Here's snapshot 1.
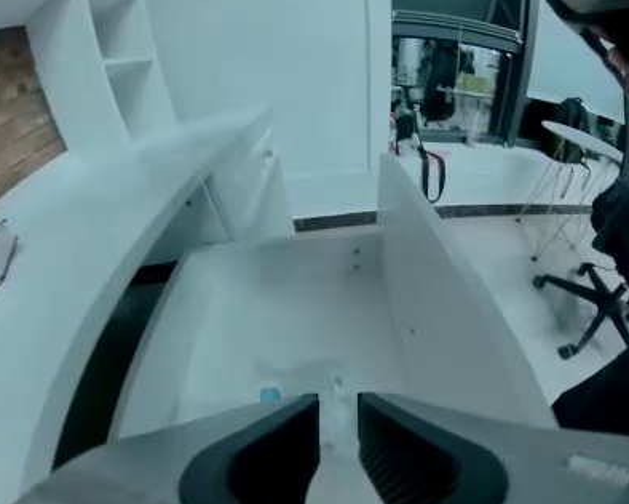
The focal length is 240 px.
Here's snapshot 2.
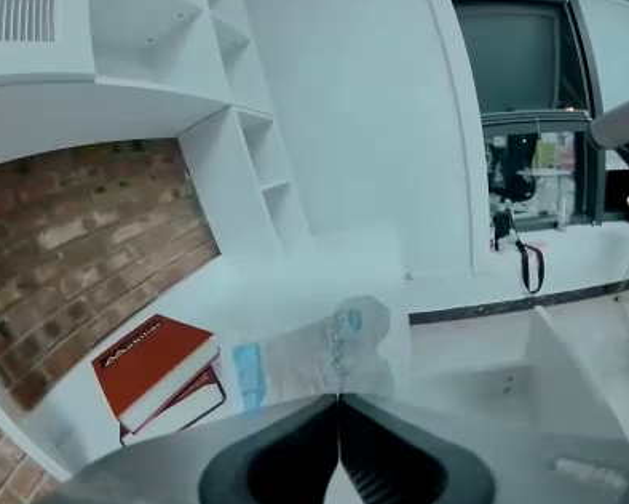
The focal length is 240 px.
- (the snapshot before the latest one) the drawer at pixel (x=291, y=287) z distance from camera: 37 centimeters.
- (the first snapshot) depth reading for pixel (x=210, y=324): 33 centimeters.
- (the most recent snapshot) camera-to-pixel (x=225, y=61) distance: 78 centimeters.
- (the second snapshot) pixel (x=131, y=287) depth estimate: 56 centimeters.
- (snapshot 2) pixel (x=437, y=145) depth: 99 centimeters.
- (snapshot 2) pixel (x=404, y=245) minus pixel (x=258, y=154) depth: 30 centimeters.
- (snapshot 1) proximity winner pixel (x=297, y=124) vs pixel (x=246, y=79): Pixel (x=246, y=79).
